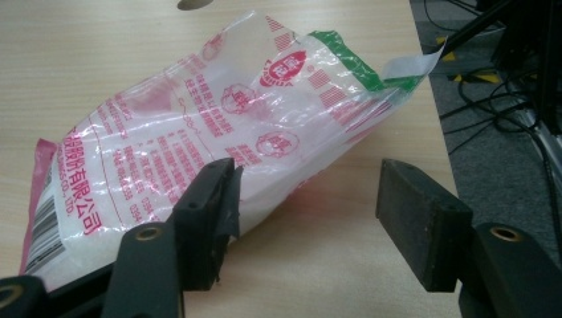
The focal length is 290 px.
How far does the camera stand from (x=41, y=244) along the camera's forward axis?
0.12 metres

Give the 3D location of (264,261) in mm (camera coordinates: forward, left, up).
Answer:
(150, 8, -54)

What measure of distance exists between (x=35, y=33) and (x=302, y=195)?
450mm

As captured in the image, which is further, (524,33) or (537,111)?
(524,33)

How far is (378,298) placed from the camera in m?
0.13

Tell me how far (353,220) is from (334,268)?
0.03 meters

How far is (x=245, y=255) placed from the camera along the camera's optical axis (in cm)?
15.4

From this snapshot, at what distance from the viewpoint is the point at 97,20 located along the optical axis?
38.8 centimetres

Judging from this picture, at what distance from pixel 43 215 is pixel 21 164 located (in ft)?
0.43

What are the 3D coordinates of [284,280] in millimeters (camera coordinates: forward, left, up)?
(143, -2, -60)

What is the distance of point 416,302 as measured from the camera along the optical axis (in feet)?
0.42

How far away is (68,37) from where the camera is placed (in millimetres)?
365

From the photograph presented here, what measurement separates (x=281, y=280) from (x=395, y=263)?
57 millimetres

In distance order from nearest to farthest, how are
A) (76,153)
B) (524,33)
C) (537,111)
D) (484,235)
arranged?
(484,235) < (76,153) < (537,111) < (524,33)

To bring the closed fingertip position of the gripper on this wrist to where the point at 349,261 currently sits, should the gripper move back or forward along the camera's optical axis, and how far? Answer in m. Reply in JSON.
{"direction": "forward", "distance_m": 0.032}

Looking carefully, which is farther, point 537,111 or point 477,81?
point 477,81

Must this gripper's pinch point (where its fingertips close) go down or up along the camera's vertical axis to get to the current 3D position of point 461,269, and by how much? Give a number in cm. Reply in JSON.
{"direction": "down", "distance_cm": 2.1}

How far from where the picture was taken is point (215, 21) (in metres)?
0.33

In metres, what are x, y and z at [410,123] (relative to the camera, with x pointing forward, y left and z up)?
(0.195, -0.088, 0.024)

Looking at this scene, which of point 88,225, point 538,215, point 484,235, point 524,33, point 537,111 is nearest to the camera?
point 484,235

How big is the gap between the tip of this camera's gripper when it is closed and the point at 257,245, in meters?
0.06

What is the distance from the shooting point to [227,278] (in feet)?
0.48

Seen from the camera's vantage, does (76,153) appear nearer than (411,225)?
No

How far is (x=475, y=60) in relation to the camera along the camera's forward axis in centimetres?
125.0

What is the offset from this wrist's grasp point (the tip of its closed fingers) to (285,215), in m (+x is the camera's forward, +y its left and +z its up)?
(0.053, 0.006, -0.026)

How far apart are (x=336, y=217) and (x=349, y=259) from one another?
0.077 ft

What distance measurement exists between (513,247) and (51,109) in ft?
1.11
